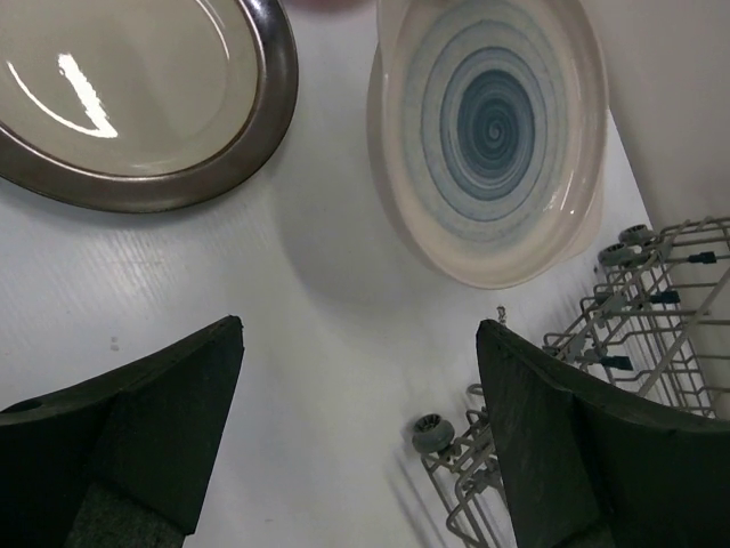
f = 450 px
1. Please check if the small wheel located at (x=435, y=433)'s width goes beyond 0.7 inches. (yes/no)
Yes
2. I want to know how far the small wheel located at (x=435, y=433) is from the camera. Answer in inches. No need to be exact. Say it as you would aloud.
Fourteen inches
3. I want to know how far the dish rack located at (x=647, y=333) is from the camera. Answer in inches. No need to be exact. Say it as you would aloud.
Twenty-two inches
4. Measure the small wheel located at (x=435, y=433) to the dish rack located at (x=647, y=333), straight line. Answer in inches. No need to be exact. Say it as you would aloud.
Fourteen inches
